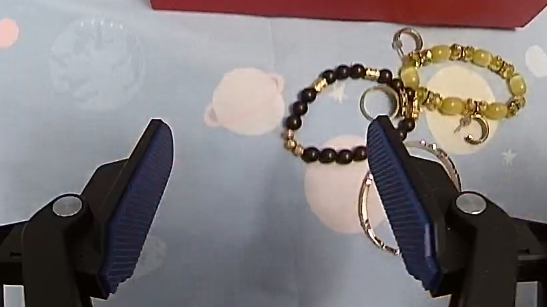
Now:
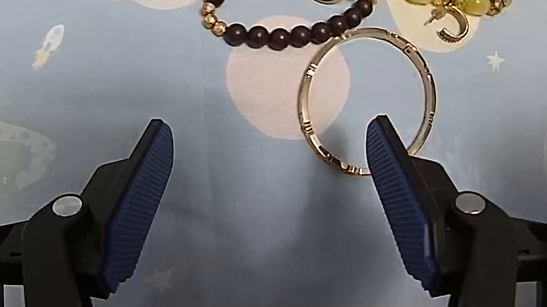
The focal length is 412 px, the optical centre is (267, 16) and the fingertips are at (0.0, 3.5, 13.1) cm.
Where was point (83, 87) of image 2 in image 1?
[187, 198]
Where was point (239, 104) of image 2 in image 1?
[314, 208]
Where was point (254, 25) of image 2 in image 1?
[325, 147]
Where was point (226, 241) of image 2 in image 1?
out of view
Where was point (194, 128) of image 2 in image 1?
[281, 228]
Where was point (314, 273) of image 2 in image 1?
out of view
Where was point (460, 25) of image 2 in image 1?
[482, 129]
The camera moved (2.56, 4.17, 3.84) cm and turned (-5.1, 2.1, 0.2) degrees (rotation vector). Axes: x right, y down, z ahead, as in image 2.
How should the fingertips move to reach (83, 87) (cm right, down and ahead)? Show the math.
In image 1: (187, 198)
Lens distortion: too large to triangulate
Estimated depth ~ 14.0 cm
Right of the camera ~ -6.8 cm
Down from the camera ~ 2.6 cm
Offset = (right, down, depth) - fingertips = (-6.8, 2.6, 14.0) - (0.0, 3.5, 13.1) = (-6.8, -0.9, 0.9) cm
Would the fingertips close on that exact spot? no
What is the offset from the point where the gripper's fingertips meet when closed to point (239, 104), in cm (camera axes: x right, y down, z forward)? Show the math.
In image 1: (314, 208)
Lens distortion: too large to triangulate
Estimated depth ~ 14.5 cm
Right of the camera = (x - centre x) * depth / focal length = (239 - 267) * 14.5 / 412 = -1.0 cm
Down from the camera = (y - centre y) * depth / focal length = (104 - 16) * 14.5 / 412 = 3.1 cm
Offset = (right, down, depth) - fingertips = (-1.0, 3.1, 14.5) - (0.0, 3.5, 13.1) = (-1.0, -0.4, 1.4) cm
Would the fingertips close on that exact spot? maybe
